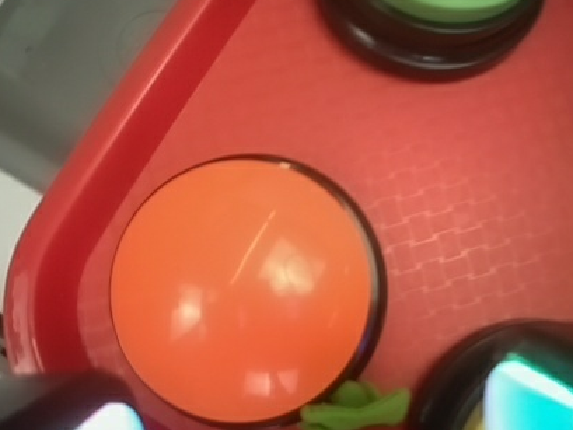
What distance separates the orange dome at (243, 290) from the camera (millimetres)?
Approx. 121 millimeters.
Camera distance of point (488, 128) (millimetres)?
Approx. 164 millimeters.
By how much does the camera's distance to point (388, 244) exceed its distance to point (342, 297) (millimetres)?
Approx. 37 millimeters.
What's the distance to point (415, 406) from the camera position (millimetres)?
Approx. 144 millimeters.
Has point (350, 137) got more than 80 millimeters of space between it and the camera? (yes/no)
Yes.
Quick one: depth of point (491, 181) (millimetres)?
Approx. 160 millimeters.
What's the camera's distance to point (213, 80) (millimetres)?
Approx. 171 millimeters.
